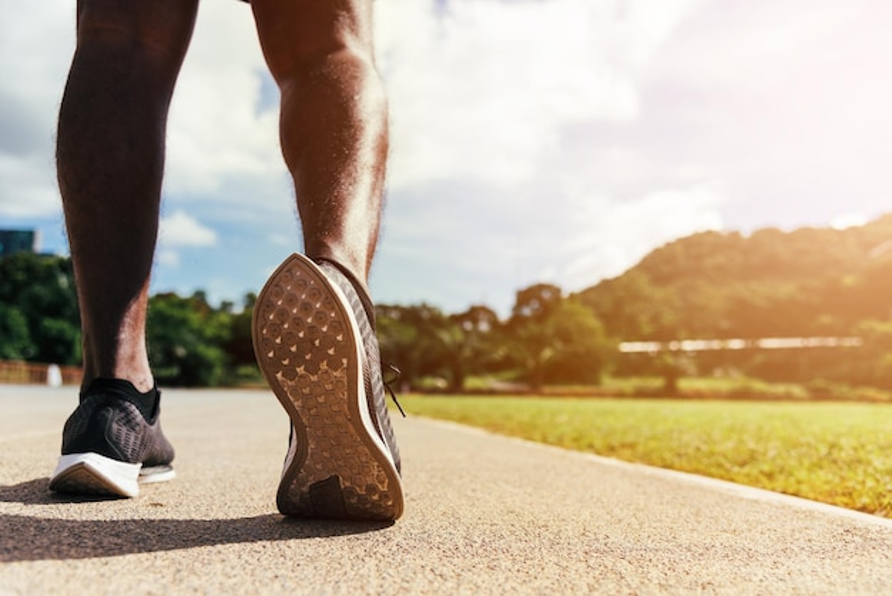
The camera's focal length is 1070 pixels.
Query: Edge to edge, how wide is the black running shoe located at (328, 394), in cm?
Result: 9.3 cm
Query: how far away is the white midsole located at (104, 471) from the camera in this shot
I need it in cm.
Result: 107.5 cm
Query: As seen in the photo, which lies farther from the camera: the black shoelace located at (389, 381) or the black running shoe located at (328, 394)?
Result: The black shoelace
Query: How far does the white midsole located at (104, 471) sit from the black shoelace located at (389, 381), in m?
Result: 0.303 m
